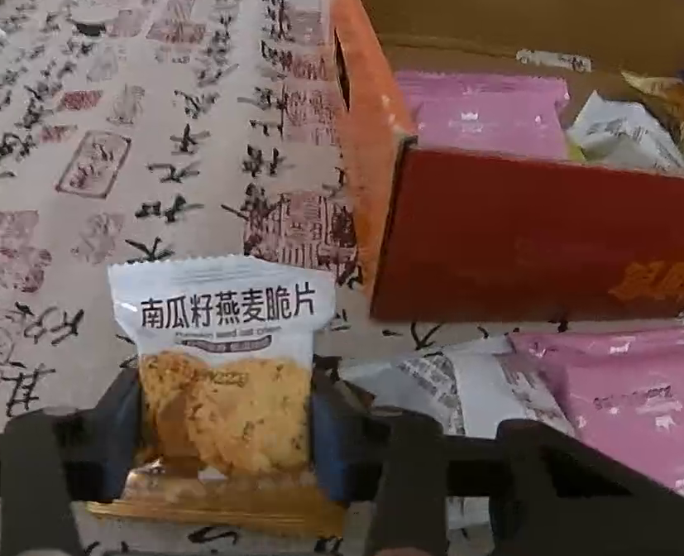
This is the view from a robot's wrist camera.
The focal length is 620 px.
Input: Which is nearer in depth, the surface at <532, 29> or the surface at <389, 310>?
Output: surface at <389, 310>
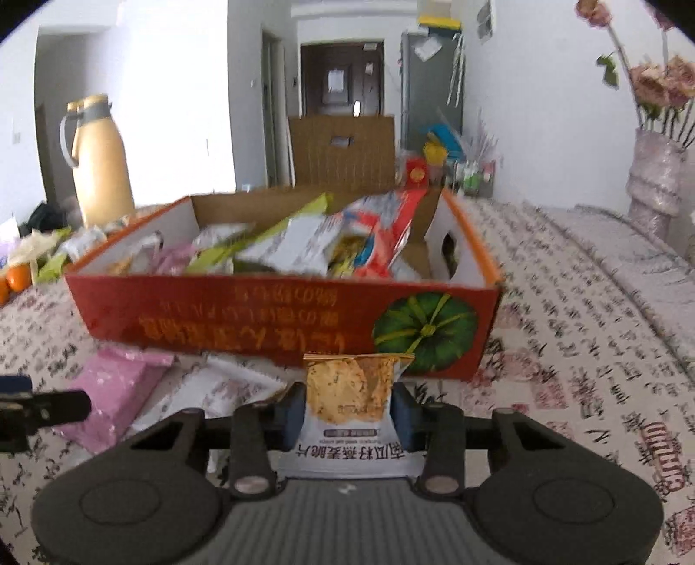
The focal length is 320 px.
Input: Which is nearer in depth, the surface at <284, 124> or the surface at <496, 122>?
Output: surface at <496, 122>
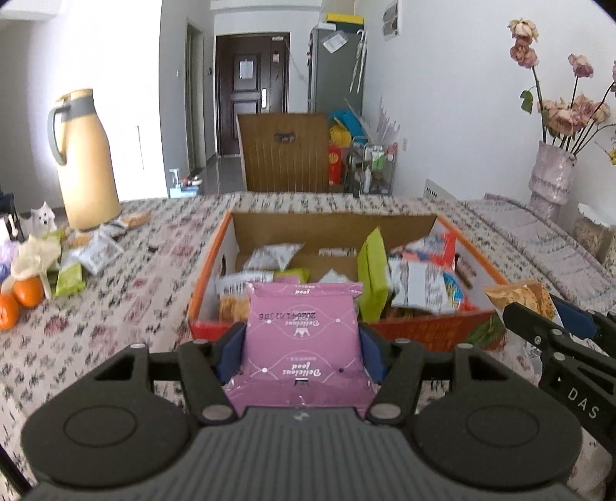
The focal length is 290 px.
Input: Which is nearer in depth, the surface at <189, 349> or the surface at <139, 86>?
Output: surface at <189, 349>
